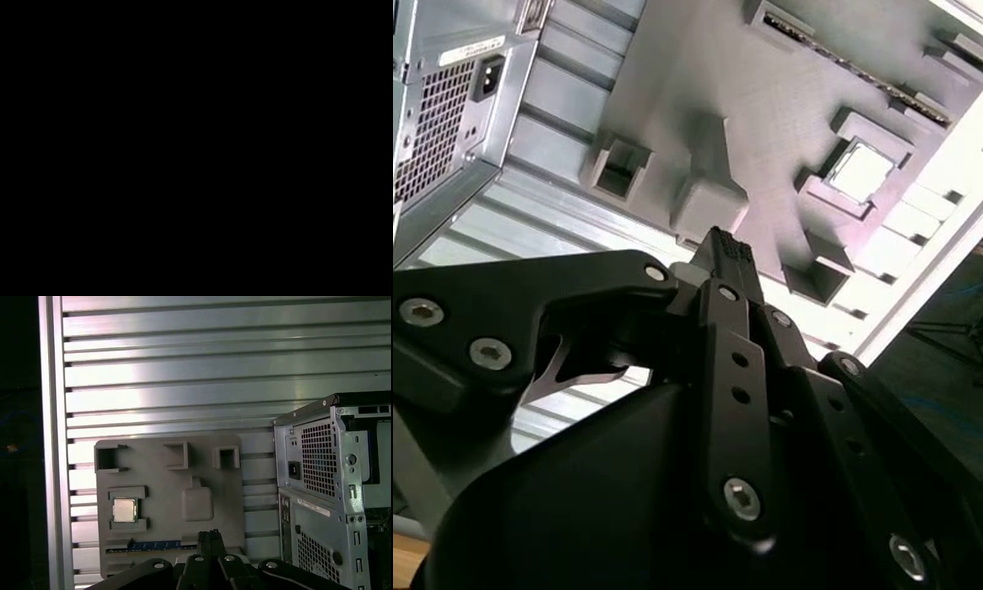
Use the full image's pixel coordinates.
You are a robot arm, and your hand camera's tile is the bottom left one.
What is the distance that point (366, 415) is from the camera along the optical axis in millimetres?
206

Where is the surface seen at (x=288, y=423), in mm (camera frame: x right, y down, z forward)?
(130, -31, 336)

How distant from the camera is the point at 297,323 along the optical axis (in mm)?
381

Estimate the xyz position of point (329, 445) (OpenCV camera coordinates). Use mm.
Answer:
(132, -1, 238)

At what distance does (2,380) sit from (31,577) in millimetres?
1010

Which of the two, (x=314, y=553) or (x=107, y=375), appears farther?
(x=107, y=375)

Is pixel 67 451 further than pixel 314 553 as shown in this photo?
Yes

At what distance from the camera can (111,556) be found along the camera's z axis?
35.9cm

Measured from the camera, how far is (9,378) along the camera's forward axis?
1.230m

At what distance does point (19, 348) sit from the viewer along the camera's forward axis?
123.5cm

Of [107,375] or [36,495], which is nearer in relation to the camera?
[107,375]

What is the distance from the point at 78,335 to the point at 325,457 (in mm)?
393

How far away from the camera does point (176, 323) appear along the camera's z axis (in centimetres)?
37.9

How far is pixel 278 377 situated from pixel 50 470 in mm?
382

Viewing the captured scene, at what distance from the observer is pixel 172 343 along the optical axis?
378mm

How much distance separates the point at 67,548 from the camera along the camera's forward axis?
36.7 centimetres

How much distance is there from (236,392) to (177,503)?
19.2cm

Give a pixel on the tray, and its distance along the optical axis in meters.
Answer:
[156,526], 0.361 meters
